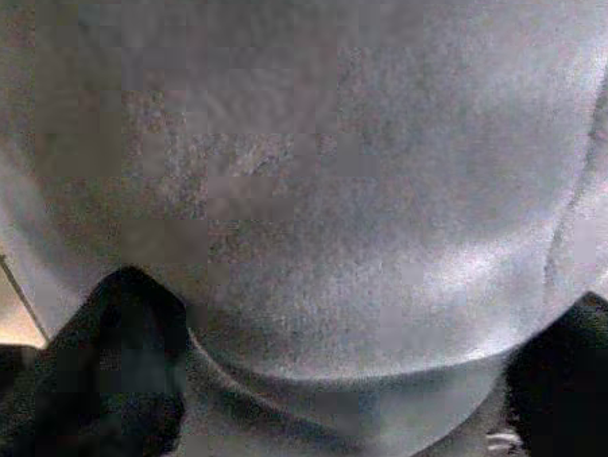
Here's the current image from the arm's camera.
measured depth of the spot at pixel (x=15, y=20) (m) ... 0.063
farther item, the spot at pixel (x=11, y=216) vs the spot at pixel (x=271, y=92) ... spot at pixel (x=11, y=216)
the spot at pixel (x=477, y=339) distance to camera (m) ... 0.069
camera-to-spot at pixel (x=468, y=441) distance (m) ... 0.088
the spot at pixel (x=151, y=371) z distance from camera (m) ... 0.067
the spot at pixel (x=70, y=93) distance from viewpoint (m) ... 0.062
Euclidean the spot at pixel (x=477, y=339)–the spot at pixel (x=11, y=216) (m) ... 0.079
